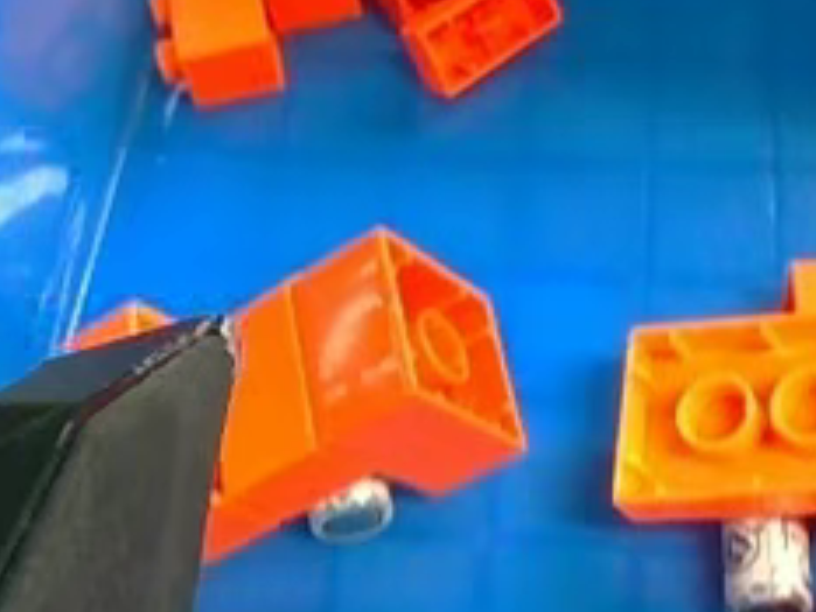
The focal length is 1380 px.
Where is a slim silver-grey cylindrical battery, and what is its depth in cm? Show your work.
Position in the image: (768, 547)
Opposite edges: (723, 570), (810, 570)
Size in the image = 810 - 723 = 87 px
Actual size ~ 1.3 cm
Depth = focal length * actual size / size in the image = 1380 * 1.3 / 87 = 20.6 cm
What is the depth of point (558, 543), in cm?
21.8
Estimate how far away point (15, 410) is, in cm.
7.7
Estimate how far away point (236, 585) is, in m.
0.215
